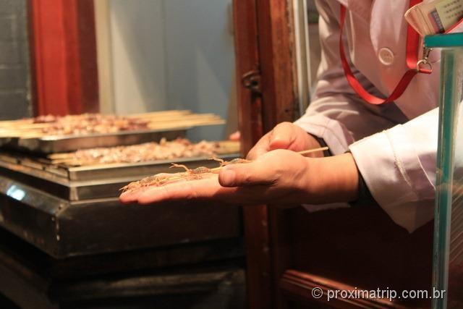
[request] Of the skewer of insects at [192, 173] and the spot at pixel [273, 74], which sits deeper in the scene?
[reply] The spot at pixel [273, 74], it's more distant.
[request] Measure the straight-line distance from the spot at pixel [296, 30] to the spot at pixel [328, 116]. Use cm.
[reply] Looks like 14.3 cm.
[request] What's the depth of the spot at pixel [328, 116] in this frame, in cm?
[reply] About 116.0 cm from the camera.
